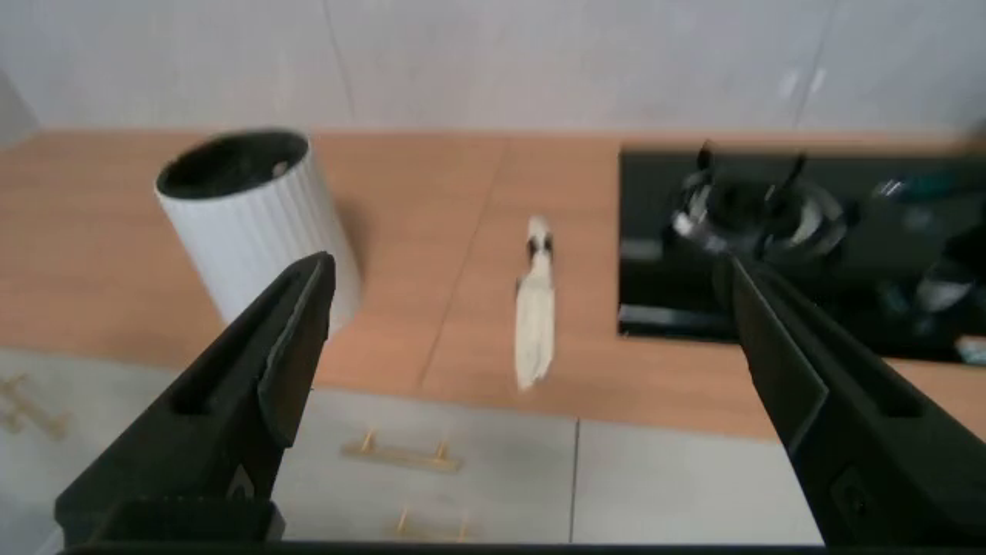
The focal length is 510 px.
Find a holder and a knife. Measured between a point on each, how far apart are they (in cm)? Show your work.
Holder: pixel (264, 216), depth ~ 45.1 cm
Knife: pixel (536, 315), depth ~ 55.1 cm
Offset in the image plane ~ 27.1 cm
Depth offset = 55.1 - 45.1 = 10.0 cm
Distance = sqrt(offset in the image plane**2 + depth offset**2) = sqrt(27.1**2 + 10.0**2) = 28.9 cm
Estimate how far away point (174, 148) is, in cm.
98.7
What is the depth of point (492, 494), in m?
0.714
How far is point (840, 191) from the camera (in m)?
0.675
